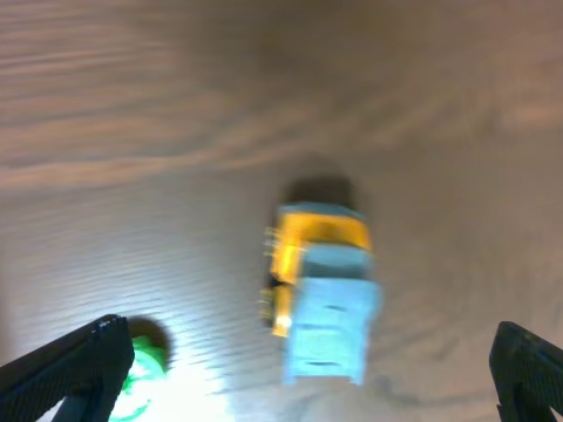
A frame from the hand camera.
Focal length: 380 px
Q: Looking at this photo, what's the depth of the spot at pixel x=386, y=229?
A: It's about 28.9 cm away.
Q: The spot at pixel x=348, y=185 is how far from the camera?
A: Around 28.2 cm.
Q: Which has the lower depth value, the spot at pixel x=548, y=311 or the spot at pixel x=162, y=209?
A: Going with the spot at pixel x=162, y=209.
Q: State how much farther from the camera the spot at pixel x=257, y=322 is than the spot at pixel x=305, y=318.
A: That's about 6.9 cm.
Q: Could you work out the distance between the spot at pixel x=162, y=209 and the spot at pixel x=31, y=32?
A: approx 13.7 cm
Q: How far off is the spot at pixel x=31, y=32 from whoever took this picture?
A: 24.8 cm.
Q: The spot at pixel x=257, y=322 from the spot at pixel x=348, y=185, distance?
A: Best guess: 12.2 cm.
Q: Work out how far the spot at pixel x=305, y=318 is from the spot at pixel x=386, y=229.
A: It comes to 11.2 cm.
